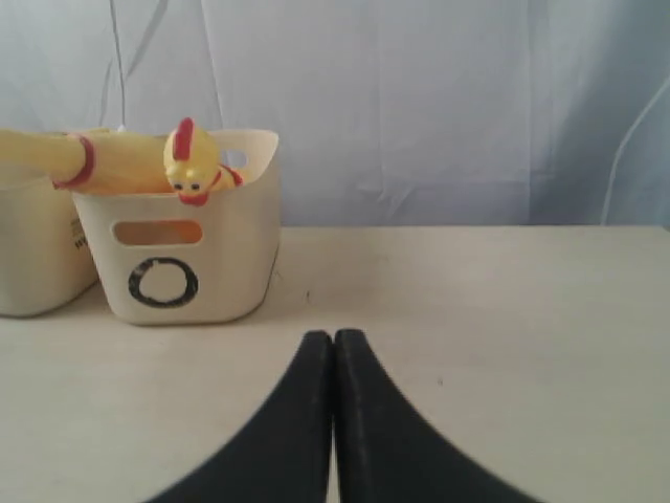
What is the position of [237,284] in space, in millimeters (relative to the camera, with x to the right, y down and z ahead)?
(-96, 54, 509)

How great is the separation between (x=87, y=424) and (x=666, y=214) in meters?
0.808

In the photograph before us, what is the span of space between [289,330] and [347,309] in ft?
0.212

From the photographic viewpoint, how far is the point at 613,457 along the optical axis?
347 mm

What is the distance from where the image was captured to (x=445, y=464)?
0.219ft

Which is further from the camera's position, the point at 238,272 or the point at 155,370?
the point at 238,272

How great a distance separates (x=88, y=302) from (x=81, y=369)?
0.121m

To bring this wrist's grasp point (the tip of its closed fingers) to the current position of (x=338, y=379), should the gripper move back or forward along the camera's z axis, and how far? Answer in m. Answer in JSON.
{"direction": "back", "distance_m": 0.025}

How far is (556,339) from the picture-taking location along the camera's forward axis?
18.37 inches

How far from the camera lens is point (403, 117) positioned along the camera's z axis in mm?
774

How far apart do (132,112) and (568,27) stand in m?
0.678

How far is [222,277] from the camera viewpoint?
19.46 inches

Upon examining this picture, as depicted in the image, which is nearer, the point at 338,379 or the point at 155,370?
the point at 338,379

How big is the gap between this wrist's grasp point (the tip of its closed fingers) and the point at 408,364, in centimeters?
33.9

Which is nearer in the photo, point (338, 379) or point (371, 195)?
point (338, 379)

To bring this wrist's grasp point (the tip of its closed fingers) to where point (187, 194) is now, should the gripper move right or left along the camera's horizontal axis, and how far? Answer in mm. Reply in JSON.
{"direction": "left", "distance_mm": 102}

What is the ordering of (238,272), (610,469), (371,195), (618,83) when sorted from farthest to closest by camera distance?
(371,195), (618,83), (238,272), (610,469)

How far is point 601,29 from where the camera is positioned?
2.248ft

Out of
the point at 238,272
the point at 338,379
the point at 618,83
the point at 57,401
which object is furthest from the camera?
the point at 618,83

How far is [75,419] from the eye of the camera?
1.306 ft

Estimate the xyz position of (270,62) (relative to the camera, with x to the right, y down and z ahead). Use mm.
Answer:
(-96, -252, 778)

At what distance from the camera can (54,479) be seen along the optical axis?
347mm

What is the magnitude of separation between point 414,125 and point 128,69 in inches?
18.47

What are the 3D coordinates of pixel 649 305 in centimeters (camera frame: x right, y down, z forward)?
(31.0, 7.4, 51.2)

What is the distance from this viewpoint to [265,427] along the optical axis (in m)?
0.078

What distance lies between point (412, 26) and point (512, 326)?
1.448 ft

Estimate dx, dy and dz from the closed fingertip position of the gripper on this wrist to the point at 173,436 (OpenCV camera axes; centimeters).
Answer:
(-11.7, 11.8, 25.8)
